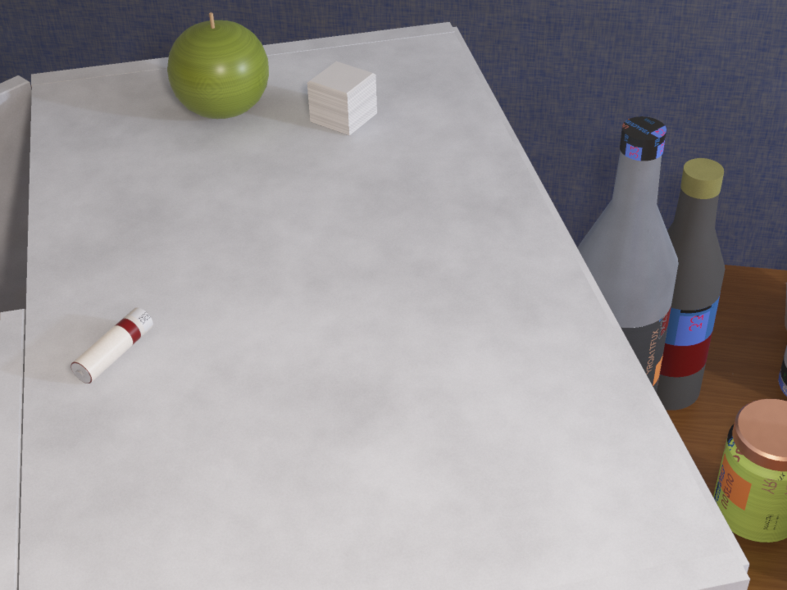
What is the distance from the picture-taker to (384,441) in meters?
0.590

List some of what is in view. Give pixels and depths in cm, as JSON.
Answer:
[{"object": "cube", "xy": [342, 97], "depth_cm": 78.2}, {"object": "battery", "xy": [111, 345], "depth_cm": 62.9}]

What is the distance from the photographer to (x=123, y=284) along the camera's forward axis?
68.7 centimetres

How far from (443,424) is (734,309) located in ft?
2.004

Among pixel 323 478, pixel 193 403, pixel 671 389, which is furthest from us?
pixel 671 389

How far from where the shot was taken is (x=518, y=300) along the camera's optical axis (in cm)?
66.9

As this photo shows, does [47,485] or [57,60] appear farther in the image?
[57,60]

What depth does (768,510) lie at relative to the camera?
890mm

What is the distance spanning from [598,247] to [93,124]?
0.369 meters

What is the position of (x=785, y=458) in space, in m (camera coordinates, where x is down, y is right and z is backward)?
(0.118, 0.282, -0.859)

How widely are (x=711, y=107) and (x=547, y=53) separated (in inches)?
8.18

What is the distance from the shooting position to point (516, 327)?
0.651 metres

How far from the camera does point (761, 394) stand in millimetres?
1043

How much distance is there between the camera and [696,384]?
102.1 centimetres

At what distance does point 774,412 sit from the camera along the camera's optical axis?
0.892 meters

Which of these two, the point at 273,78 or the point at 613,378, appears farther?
the point at 273,78

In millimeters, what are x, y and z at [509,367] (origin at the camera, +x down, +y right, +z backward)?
(38, 61, -628)

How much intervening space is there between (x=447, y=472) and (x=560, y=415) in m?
0.068
